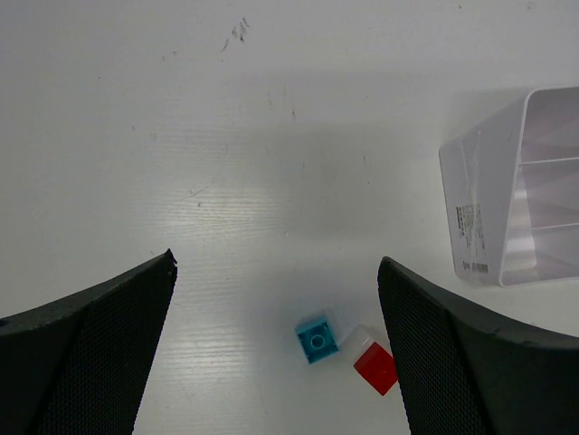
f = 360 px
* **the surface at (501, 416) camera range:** 6.5 centimetres
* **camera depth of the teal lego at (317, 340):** 33.9 centimetres
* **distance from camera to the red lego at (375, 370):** 32.2 centimetres
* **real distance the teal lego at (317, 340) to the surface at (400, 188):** 17.5 centimetres
